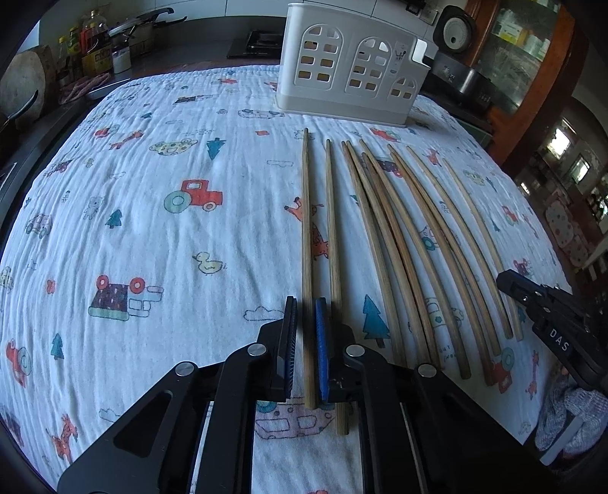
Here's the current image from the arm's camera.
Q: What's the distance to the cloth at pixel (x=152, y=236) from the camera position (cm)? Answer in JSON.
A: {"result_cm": 13.3}
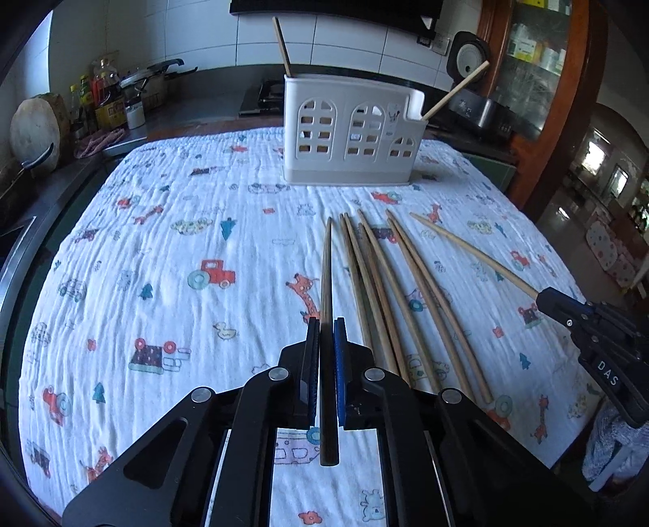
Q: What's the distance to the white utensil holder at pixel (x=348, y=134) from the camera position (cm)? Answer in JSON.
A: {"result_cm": 27.7}
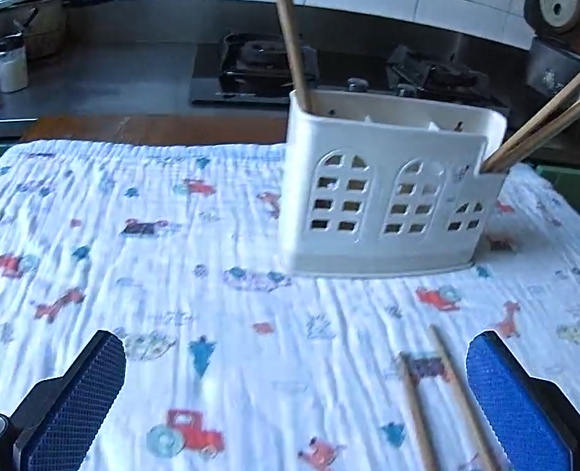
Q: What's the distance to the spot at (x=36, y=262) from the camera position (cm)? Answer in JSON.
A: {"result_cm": 33.3}
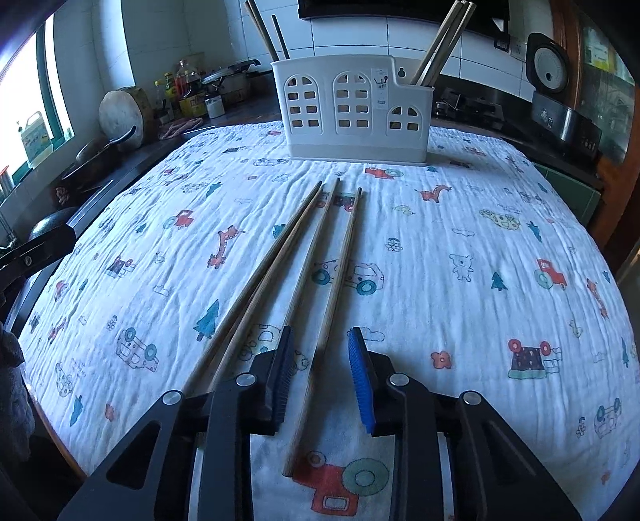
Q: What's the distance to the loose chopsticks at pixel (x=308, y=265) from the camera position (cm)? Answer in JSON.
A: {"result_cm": 17.7}
